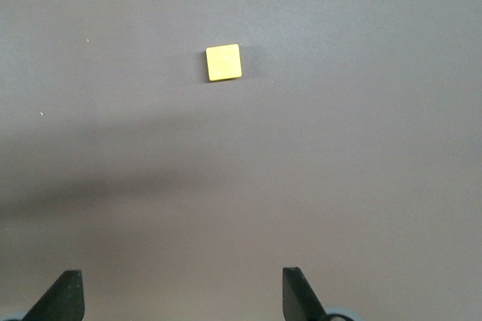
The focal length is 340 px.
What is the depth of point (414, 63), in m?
0.558
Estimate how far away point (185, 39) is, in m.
0.558
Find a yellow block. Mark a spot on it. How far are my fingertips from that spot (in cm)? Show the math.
Where the fingertips would meet: at (183, 274), depth ≈ 16.4 cm
Yellow block: at (223, 57), depth ≈ 52.6 cm
Forward = object depth - fingertip depth = 52.6 - 16.4 = 36.2 cm
Right of the fingertips ≈ 3.9 cm
Down from the fingertips ≈ -20.4 cm
Total distance = √(forward² + right² + down²) = √(36.2² + 3.9² + (-20.4)²) = 41.7 cm
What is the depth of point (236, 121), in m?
0.587
